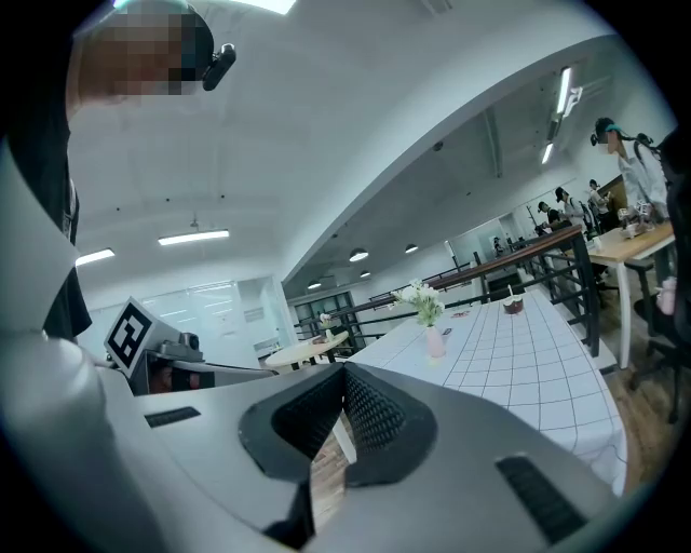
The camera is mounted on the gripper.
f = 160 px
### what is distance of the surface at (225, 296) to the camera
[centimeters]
307 cm

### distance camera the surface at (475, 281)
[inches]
161 in

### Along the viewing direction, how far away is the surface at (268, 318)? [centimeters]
426 cm

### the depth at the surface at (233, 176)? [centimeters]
225 cm

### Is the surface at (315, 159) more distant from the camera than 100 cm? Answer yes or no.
yes

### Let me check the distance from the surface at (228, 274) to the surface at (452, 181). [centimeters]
604 cm

